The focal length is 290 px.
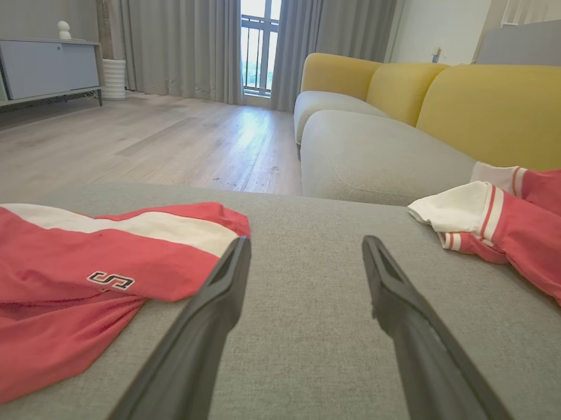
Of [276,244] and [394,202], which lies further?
[394,202]

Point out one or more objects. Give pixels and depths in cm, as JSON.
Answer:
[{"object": "jersey", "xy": [543, 234], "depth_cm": 25.3}]

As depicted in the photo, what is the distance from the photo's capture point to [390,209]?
0.415 metres

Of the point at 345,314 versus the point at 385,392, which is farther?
the point at 345,314

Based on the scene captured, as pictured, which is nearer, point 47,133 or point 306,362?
point 306,362

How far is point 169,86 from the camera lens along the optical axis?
11.577ft

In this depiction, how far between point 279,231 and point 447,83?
1402 millimetres

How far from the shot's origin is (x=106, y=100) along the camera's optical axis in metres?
2.854

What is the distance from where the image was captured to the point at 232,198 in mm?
407

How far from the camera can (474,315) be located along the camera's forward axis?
0.722ft

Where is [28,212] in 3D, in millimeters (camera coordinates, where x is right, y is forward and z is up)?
(-227, 269, -3)

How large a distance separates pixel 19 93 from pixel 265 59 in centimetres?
246.7

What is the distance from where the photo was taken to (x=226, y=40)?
3.316 m

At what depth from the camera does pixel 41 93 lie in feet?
6.374

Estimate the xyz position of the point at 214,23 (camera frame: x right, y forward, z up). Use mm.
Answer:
(-719, 3247, 2049)

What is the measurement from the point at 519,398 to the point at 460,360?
18.3 centimetres

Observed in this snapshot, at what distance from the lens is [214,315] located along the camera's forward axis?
0.242 ft

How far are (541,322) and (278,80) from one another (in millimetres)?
3612
